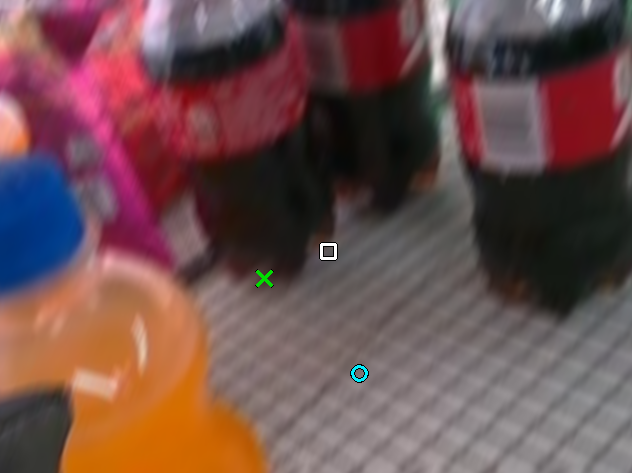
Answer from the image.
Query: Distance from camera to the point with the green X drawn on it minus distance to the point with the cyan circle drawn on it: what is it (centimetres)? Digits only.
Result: 6.5
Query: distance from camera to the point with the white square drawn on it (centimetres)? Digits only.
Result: 40.4
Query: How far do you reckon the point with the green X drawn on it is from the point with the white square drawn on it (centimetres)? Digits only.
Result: 3.1
